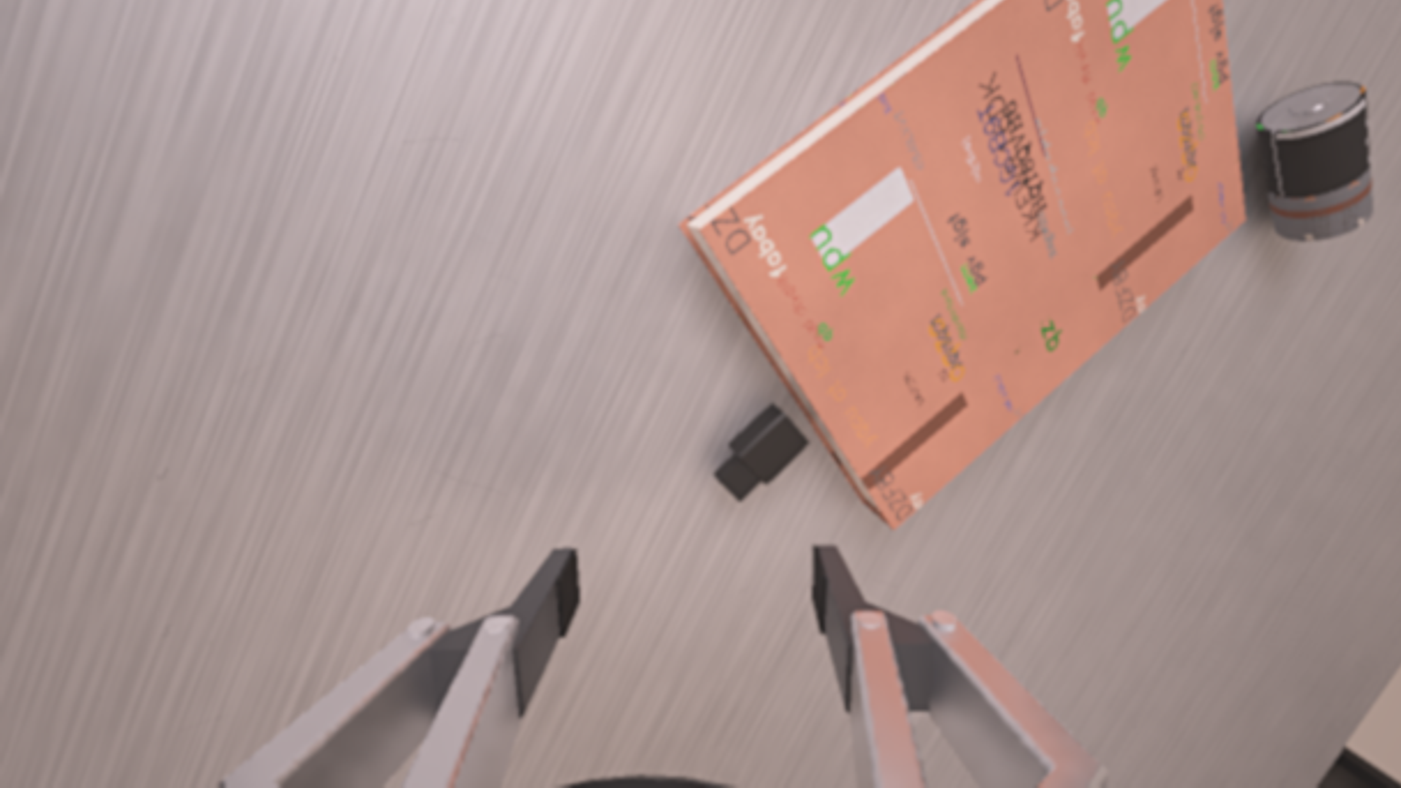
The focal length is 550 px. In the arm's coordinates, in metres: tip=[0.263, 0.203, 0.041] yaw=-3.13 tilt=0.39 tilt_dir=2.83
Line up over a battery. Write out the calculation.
Battery: pixel (1316, 162)
Where the gripper would land: (651, 482)
Gap right in the picture ≈ 0.290 m
Gap up in the picture ≈ 0.106 m
Picture right, in the arm's axes = (cos(yaw), sin(yaw)) = (cos(-3.13), sin(-3.13)) = (-1.000, -0.012)
Picture up, in the arm's axes = (-sin(yaw), cos(yaw)) = (0.012, -1.000)
Move = gap right × picture right + gap up × picture up = 0.290 × (-1.000, -0.012) + 0.106 × (0.012, -1.000) = (-0.289, -0.109) m
Goal = tip + move = (0.263, 0.203) + (-0.289, -0.109) = (-0.026, 0.094) m
Length of the move = √((-0.289)² + (-0.109)²) = 0.309 m
Lined up already (within 0.02 m)? 0.309 ≥ 0.02, so no
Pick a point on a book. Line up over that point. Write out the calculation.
Book: pixel (985, 213)
Where the gripper would land: (651, 482)
Gap right in the picture ≈ 0.112 m
Gap up in the picture ≈ 0.089 m
Picture right, in the arm's axes = (cos(yaw), sin(yaw)) = (cos(-3.13), sin(-3.13)) = (-1.000, -0.012)
Picture up, in the arm's axes = (-sin(yaw), cos(yaw)) = (0.012, -1.000)
Move = gap right × picture right + gap up × picture up = 0.112 × (-1.000, -0.012) + 0.089 × (0.012, -1.000) = (-0.111, -0.090) m
Goal = tip + move = (0.263, 0.203) + (-0.111, -0.090) = (0.152, 0.113) m
Length of the move = √((-0.111)² + (-0.090)²) = 0.143 m
Lined up already (within 0.02 m)? 0.143 ≥ 0.02, so no
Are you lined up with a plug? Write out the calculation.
Plug: pixel (761, 452)
Where the gripper would land: (651, 482)
Gap right in the picture ≈ 0.036 m
Gap up in the picture ≈ 0.010 m
Picture right, in the arm's axes = (cos(yaw), sin(yaw)) = (cos(-3.13), sin(-3.13)) = (-1.000, -0.012)
Picture up, in the arm's axes = (-sin(yaw), cos(yaw)) = (0.012, -1.000)
Move = gap right × picture right + gap up × picture up = 0.036 × (-1.000, -0.012) + 0.010 × (0.012, -1.000) = (-0.036, -0.010) m
Goal = tip + move = (0.263, 0.203) + (-0.036, -0.010) = (0.227, 0.193) m
Length of the move = √((-0.036)² + (-0.010)²) = 0.037 m
Lined up (within 0.02 m)? 0.037 ≥ 0.02, so no
